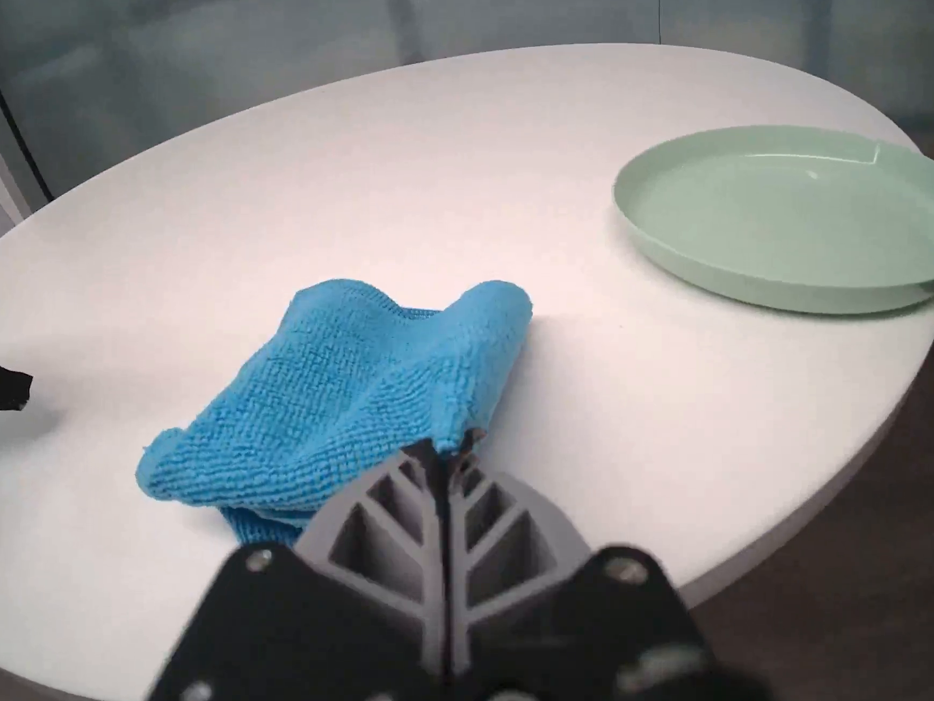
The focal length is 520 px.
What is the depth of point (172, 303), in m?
0.32
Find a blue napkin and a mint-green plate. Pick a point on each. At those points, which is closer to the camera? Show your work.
Blue napkin: pixel (320, 408), depth ≈ 15.3 cm
Mint-green plate: pixel (769, 215), depth ≈ 26.5 cm
Compare the depths: 15.3 < 26.5
Closer: blue napkin
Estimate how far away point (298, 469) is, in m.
0.13
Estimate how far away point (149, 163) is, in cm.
66.1
